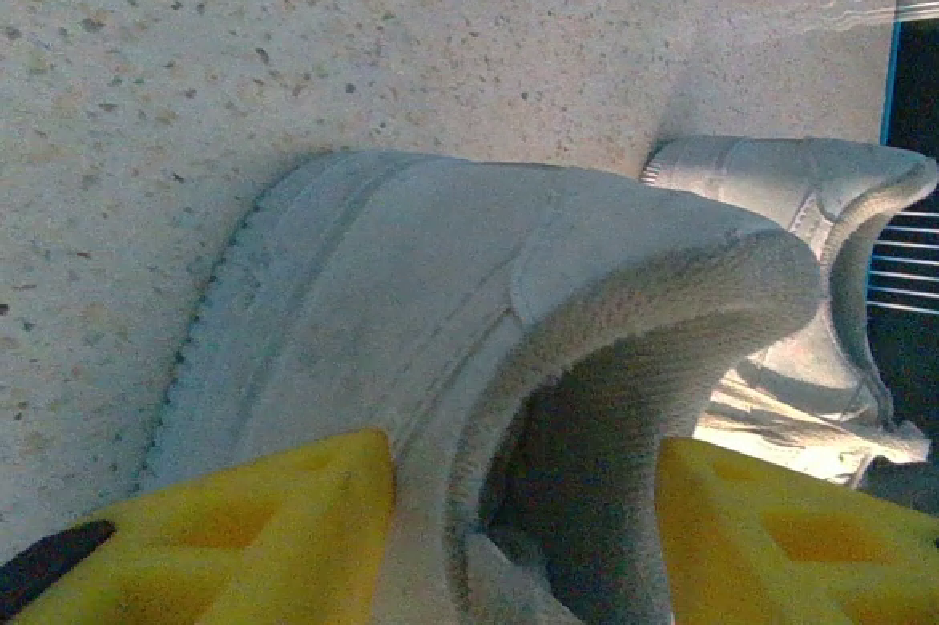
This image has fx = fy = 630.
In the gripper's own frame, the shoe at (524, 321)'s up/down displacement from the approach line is 0.025 metres up.
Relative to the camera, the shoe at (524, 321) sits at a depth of 0.084 metres.
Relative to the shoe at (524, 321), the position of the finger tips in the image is lower.
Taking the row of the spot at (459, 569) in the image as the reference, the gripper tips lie above it.
